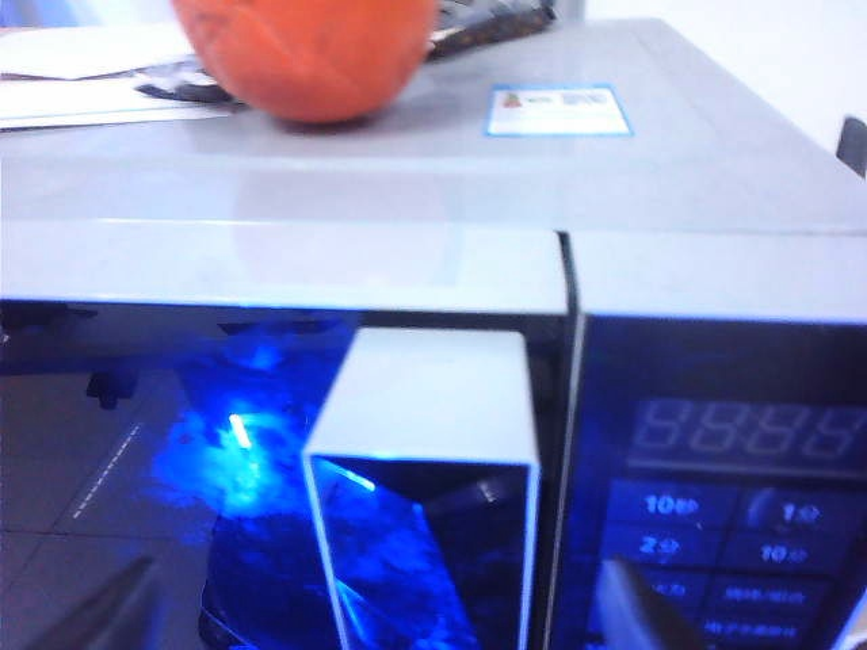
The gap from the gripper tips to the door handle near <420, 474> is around 0.6 in.
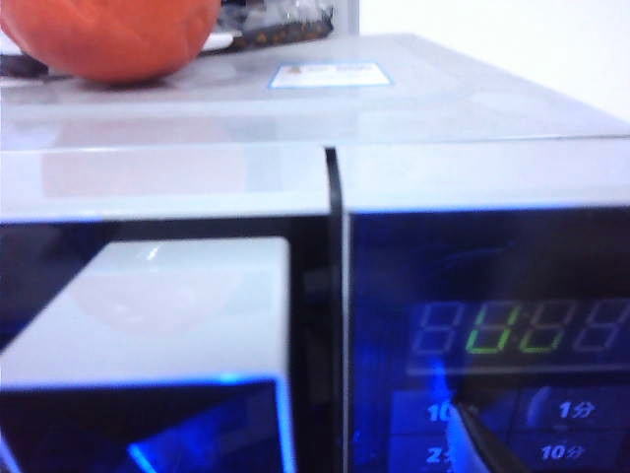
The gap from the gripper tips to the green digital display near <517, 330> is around 2.0 in.
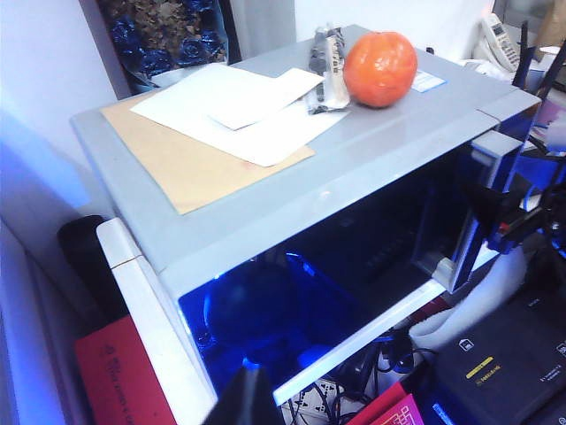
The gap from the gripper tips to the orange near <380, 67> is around 14.6 in.
